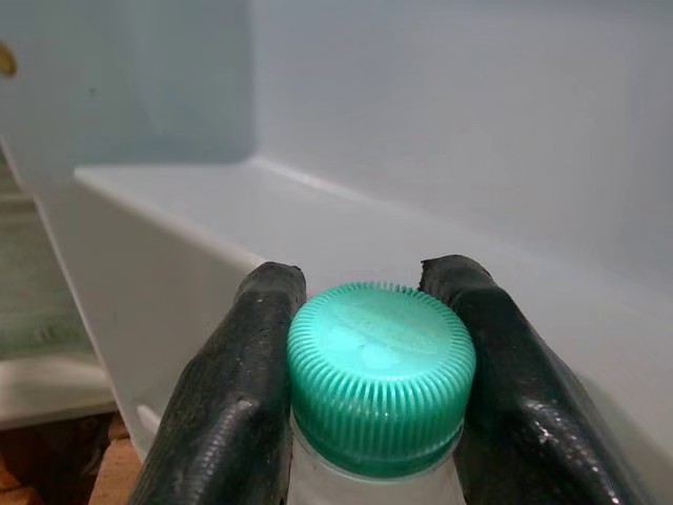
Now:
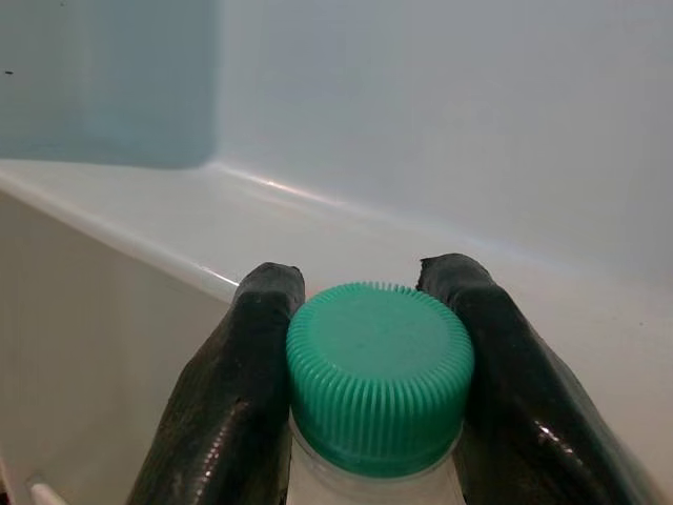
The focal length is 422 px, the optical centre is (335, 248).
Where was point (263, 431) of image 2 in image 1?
on the gripper
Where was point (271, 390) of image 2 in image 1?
on the gripper
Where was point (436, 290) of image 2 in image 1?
on the gripper
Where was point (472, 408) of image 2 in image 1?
on the gripper
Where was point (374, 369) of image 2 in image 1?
moved
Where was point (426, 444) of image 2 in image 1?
on the gripper
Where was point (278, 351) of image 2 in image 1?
on the gripper
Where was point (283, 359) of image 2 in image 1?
on the gripper
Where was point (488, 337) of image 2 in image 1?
on the gripper
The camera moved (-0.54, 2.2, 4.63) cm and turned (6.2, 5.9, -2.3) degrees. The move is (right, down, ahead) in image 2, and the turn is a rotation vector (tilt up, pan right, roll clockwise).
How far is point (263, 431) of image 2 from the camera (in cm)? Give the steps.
In image 1: it moves with the camera, so can't triangulate
Depth by eye ≈ 5.7 cm
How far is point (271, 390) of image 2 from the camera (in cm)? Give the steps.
In image 1: it moves with the camera, so can't triangulate
Depth by eye ≈ 6.0 cm
